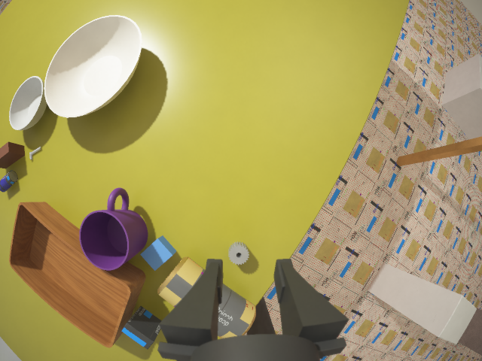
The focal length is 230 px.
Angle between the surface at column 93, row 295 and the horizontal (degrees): 0
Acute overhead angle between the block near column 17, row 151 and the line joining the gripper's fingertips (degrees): 19
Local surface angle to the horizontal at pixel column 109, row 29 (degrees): 55
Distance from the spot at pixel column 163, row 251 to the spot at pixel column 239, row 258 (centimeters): 10.1
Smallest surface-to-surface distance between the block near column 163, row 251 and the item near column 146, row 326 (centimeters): 8.2
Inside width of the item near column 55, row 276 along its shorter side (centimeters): 12.4
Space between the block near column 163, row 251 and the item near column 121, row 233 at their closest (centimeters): 0.4
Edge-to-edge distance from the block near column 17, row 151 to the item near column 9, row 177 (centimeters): 2.0
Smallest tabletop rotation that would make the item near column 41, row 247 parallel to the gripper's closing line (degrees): 25
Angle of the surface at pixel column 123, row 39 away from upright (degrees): 45
